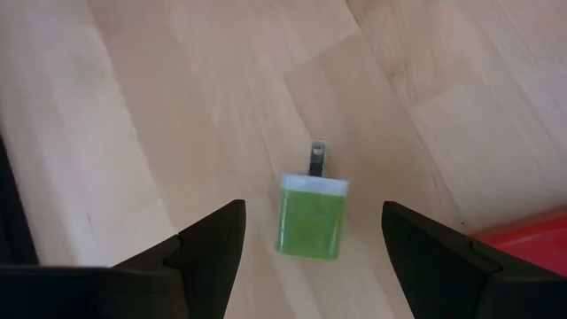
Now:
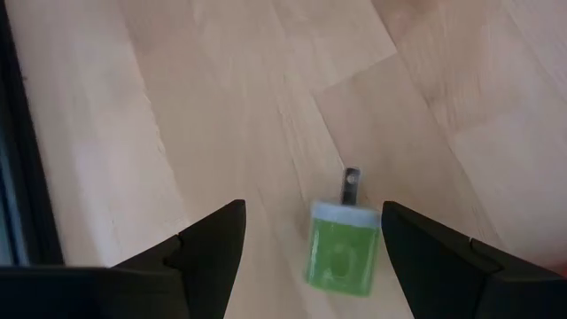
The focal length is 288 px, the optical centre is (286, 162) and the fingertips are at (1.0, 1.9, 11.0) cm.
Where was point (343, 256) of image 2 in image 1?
[312, 223]
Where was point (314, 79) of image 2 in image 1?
[283, 58]
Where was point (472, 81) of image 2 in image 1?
[430, 57]
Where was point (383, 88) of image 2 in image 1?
[347, 64]
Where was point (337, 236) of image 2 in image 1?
[307, 205]
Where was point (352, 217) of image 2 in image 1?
[320, 186]
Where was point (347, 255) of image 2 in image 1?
[316, 222]
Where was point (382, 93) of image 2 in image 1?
[346, 69]
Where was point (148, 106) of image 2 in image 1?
[117, 90]
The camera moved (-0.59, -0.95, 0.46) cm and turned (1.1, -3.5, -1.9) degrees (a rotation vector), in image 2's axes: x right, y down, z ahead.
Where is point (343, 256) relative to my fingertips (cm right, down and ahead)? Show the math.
Match in image 1: (312, 223)
Lens distortion: small
With the camera's turn undone = (312, 223) rotated by (-1.1, 3.5, 1.9) degrees = (328, 230)
Shift in y = 230 - 256 = -26 px
Pixels from centre = 230 - 162 = 68 px
Depth = (focal length * move down - pixels from centre * move ahead) / shift = (288 * (-0.95) - 68 * 0.46) / (-26) = (-273.6 - 31.28) / (-26) = -304.88 / (-26) = 11.7 cm
Right of the camera = (x - centre x) * depth / focal length = (343 - 286) * 11.7 / 288 = 2.3 cm
Down from the camera = (y - centre y) * depth / focal length = (256 - 162) * 11.7 / 288 = 3.8 cm
Offset = (right, down, depth) - fingertips = (2.3, 3.8, 11.7) - (1.0, 1.9, 11.0) = (1.3, 1.9, 0.7) cm
Between the fingers? no
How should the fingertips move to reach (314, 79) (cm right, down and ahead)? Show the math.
Match in image 1: (283, 58)
Lens distortion: small
With the camera's turn undone = (283, 58) rotated by (-1.1, 3.5, 1.9) degrees = (304, 64)
Shift in y = 64 - 79 = -15 px
Pixels from centre = 64 - 162 = -98 px
Depth = (focal length * move down - pixels from centre * move ahead) / shift = (288 * (-0.95) - (-98) * 0.46) / (-15) = (-273.6 - (-45.08)) / (-15) = -228.52 / (-15) = 15.2 cm
Right of the camera = (x - centre x) * depth / focal length = (314 - 286) * 15.2 / 288 = 1.5 cm
Down from the camera = (y - centre y) * depth / focal length = (79 - 162) * 15.2 / 288 = -4.4 cm
Offset = (right, down, depth) - fingertips = (1.5, -4.4, 15.2) - (1.0, 1.9, 11.0) = (0.5, -6.3, 4.2) cm
Between the fingers? no
